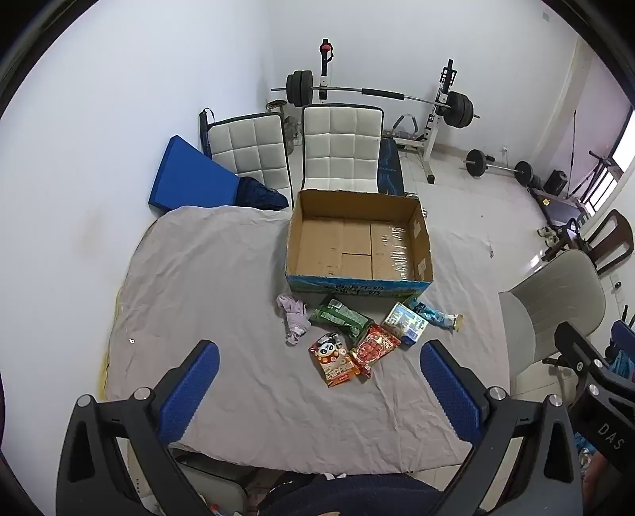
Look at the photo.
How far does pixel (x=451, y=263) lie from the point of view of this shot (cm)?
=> 63.1 cm
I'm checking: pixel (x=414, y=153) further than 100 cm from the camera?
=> Yes
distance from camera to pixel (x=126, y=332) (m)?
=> 0.504 m
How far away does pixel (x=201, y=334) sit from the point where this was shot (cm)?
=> 52.4 cm
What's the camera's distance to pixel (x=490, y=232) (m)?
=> 1.656 m
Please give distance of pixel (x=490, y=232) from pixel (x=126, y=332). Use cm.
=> 231.1 cm
